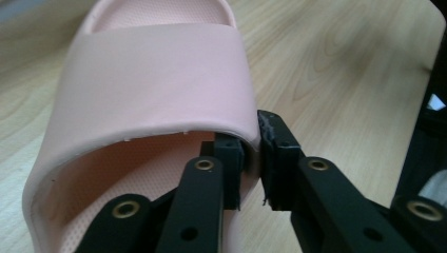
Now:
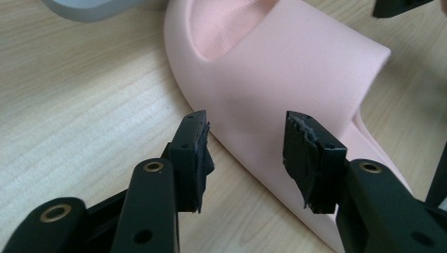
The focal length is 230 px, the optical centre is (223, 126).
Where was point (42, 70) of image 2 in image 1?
out of view
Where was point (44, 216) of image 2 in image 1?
on the gripper
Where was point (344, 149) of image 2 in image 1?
on the gripper
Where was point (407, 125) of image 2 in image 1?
[363, 124]
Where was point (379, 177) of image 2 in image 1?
on the gripper
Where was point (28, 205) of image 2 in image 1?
out of view
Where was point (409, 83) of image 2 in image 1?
[364, 73]
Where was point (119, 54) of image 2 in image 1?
out of view
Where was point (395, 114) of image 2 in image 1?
[348, 113]
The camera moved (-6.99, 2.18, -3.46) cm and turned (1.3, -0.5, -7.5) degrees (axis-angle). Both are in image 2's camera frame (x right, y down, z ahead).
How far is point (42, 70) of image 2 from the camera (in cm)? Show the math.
Same point in image 1: out of view, so can't triangulate
Estimated depth ≈ 13.4 cm
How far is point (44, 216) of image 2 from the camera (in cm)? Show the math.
Same point in image 1: it moves with the camera, so can't triangulate
Estimated depth ≈ 5.4 cm
